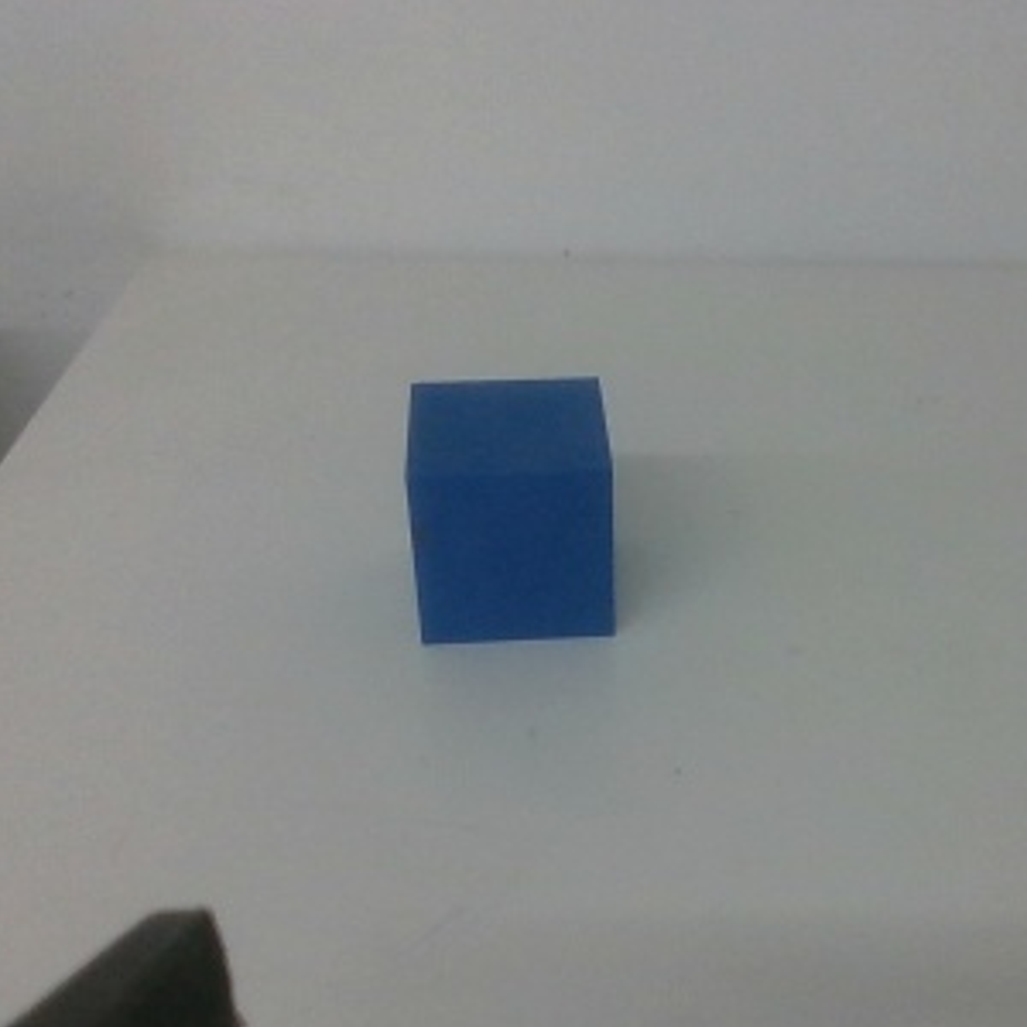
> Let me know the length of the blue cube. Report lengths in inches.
That's around 2.7 inches.
